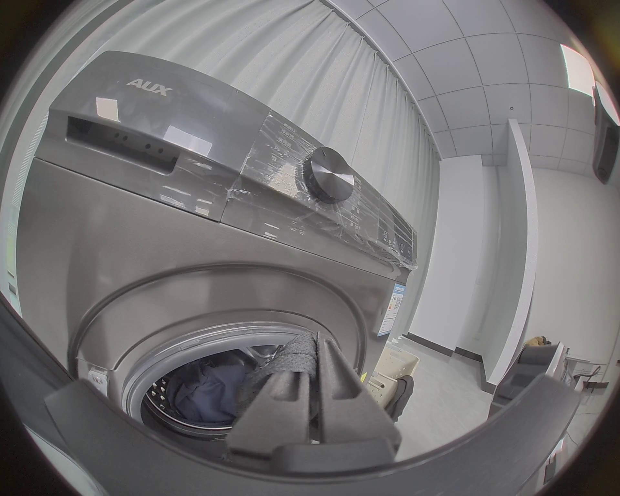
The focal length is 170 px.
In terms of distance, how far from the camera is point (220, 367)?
33.1 centimetres

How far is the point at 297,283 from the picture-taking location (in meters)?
0.185

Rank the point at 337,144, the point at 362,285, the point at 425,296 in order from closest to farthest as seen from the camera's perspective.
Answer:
the point at 362,285, the point at 337,144, the point at 425,296

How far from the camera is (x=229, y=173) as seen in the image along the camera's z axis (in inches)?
4.56

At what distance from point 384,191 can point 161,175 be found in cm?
129.8

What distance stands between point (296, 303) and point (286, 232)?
3.36 inches

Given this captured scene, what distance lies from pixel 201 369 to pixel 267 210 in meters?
0.445

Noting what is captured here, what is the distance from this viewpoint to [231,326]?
146 mm

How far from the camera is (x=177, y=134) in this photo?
8.7 cm

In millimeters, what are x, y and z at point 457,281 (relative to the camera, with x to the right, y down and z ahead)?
(1947, 451, 1732)

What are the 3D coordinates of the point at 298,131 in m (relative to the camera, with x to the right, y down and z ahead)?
(-0.012, -0.123, 0.156)

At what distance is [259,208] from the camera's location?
138mm

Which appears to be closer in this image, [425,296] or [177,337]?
[177,337]

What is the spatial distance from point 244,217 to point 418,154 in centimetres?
220.4

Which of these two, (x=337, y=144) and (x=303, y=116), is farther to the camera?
(x=337, y=144)

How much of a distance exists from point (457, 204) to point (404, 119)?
1493 millimetres

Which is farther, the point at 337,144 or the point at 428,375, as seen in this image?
the point at 428,375

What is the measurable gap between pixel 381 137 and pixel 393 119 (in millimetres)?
400

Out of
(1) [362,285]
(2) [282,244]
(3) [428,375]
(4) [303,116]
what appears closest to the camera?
(2) [282,244]

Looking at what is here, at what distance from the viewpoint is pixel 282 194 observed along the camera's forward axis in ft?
0.468

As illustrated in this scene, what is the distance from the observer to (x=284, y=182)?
0.469 ft

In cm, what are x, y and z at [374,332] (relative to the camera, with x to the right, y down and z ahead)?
(12.5, 16.5, 29.1)

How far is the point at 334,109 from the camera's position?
2.646 ft
